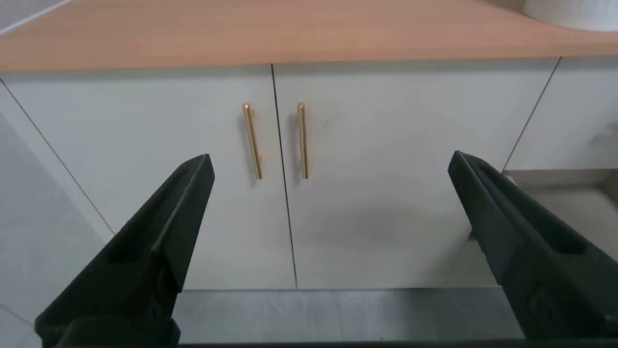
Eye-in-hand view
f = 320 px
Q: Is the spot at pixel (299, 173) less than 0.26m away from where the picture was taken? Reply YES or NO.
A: NO
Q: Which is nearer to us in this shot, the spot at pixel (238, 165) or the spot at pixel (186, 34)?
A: spot at pixel (186, 34)
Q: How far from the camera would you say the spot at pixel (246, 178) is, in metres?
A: 0.569
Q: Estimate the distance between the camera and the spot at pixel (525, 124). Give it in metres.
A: 0.500
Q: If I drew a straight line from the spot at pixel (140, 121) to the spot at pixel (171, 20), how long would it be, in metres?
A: 0.161
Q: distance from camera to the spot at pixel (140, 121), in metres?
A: 0.480
